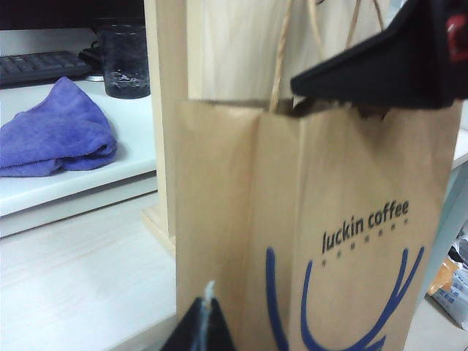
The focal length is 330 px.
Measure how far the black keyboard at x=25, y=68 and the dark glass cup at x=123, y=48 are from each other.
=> 17.0 cm
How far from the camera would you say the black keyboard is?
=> 52.7 cm
